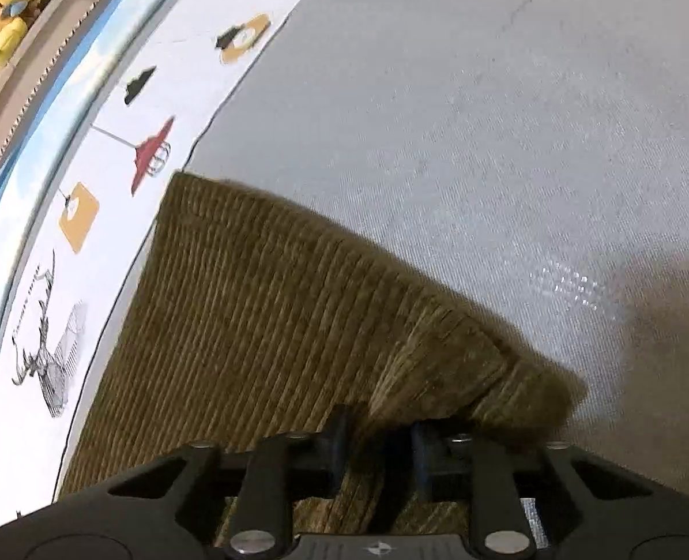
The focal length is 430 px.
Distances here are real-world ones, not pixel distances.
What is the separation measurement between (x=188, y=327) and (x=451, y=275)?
123 mm

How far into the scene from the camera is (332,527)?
13.7 cm

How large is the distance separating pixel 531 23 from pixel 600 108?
0.074m

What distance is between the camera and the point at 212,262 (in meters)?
0.199

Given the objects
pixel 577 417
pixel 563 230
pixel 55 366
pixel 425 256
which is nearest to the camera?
pixel 577 417

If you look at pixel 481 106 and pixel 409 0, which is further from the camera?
pixel 409 0

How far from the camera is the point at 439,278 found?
0.595 ft

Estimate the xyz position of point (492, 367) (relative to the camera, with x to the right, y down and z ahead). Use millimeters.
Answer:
(46, 27, 127)

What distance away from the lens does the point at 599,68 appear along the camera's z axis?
168 mm

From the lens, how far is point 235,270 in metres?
0.192

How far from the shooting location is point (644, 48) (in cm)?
15.7

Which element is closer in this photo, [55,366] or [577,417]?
[577,417]

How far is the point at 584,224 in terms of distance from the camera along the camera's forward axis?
0.507 feet

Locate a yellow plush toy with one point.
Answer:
(4, 3)

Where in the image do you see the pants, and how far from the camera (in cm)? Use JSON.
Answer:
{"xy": [247, 297], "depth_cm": 18.5}

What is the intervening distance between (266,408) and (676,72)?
0.807 ft

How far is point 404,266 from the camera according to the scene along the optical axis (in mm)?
192

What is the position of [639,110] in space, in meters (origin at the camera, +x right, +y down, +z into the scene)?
(0.131, -0.081, 0.153)

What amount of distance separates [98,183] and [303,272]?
369mm
